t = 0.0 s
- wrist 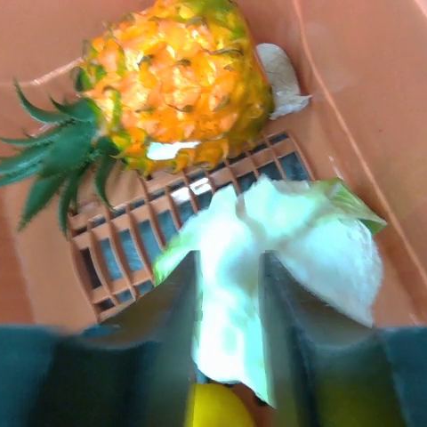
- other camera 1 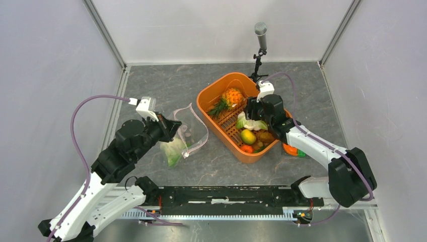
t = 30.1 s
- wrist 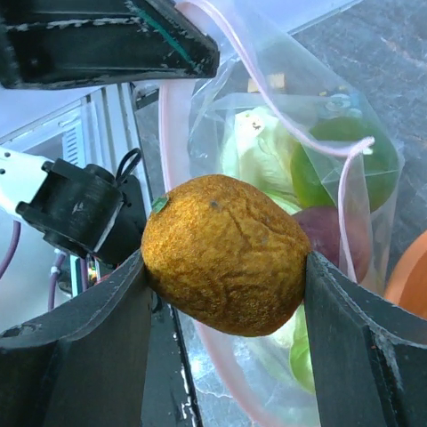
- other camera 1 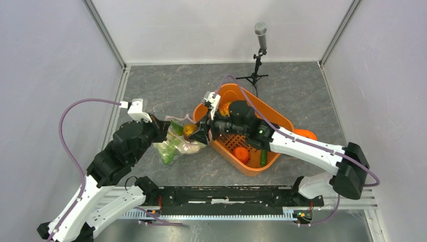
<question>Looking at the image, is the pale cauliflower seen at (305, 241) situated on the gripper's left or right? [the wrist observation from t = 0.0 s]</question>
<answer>right</answer>
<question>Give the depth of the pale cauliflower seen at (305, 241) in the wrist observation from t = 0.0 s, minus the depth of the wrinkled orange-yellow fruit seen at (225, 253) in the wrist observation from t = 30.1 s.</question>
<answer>0.031 m</answer>
